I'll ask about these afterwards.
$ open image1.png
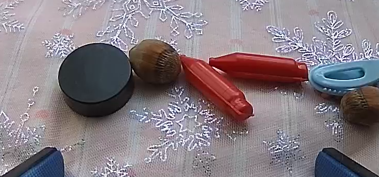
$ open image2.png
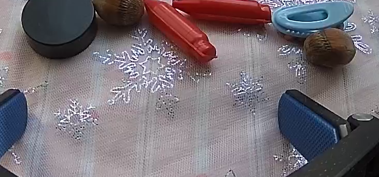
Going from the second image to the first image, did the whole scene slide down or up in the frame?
Down.
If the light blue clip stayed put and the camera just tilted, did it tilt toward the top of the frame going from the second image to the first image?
Yes.
